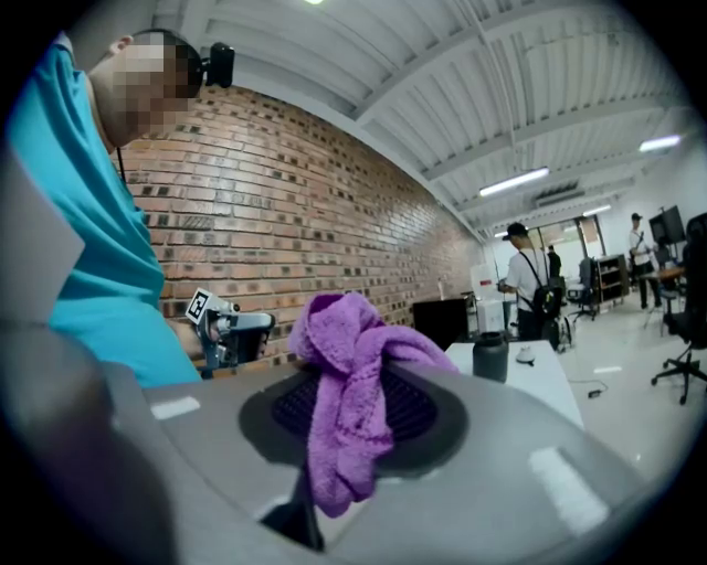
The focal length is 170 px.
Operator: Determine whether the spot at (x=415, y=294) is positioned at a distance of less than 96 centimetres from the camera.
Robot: No
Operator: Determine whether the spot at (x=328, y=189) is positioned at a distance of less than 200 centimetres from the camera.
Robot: Yes
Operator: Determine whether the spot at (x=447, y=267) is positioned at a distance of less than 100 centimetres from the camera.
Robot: No
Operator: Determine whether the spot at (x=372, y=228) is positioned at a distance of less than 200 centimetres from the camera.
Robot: Yes
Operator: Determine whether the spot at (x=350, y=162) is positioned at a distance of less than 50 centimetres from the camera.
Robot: No
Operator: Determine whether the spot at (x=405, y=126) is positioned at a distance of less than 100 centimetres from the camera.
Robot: No
